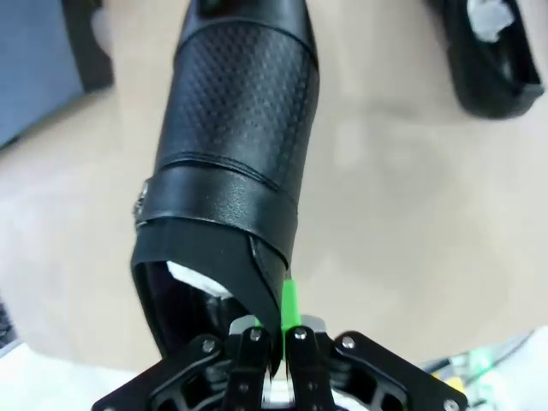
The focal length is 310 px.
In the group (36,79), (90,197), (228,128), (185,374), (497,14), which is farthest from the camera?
(90,197)

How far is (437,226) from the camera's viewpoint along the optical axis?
0.951 feet

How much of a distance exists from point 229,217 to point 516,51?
0.877 feet

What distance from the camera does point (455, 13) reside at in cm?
18.1

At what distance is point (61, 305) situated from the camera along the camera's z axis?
0.414 m

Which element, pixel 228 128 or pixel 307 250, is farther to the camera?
pixel 307 250

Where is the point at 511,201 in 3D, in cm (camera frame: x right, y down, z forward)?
(25.8, -1.1, 26.8)

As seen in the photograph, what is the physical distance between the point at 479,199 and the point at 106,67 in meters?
0.445

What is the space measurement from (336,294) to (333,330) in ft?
0.160

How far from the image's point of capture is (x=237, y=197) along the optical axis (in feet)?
0.350

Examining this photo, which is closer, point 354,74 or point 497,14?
point 497,14

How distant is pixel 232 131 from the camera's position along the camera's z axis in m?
0.111

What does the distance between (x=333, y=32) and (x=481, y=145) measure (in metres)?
0.189

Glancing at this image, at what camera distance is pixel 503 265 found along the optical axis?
0.928 feet

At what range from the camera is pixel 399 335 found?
12.68 inches

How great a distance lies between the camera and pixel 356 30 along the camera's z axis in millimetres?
262

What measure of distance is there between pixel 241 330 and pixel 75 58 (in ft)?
1.040

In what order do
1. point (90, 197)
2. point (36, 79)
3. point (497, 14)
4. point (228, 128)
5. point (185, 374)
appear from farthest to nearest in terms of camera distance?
point (90, 197) > point (36, 79) > point (497, 14) > point (228, 128) > point (185, 374)

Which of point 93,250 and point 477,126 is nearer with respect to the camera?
point 477,126

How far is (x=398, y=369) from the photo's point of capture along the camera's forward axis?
0.267ft

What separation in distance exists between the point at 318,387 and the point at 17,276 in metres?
0.610

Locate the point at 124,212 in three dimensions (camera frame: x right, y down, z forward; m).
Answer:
(-0.183, 0.001, 0.349)

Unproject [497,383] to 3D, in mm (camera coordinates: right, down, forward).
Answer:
(404, 309, 392)
